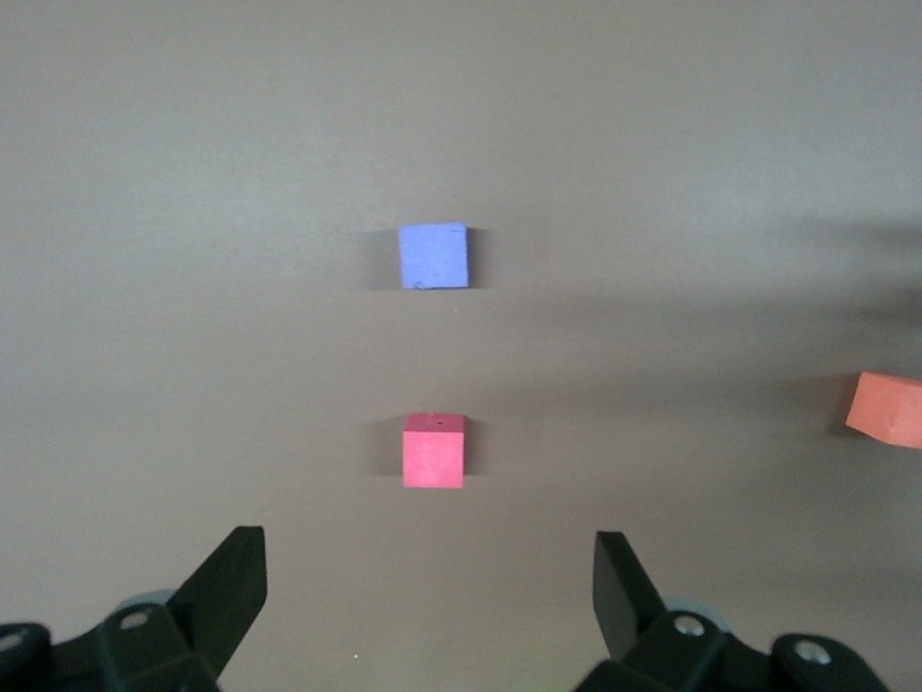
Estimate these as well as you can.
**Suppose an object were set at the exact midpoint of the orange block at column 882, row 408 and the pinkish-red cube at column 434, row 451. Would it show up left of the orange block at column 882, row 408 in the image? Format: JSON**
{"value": "yes"}

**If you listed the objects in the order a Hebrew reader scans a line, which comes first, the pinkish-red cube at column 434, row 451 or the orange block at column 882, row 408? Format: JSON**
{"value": "the orange block"}

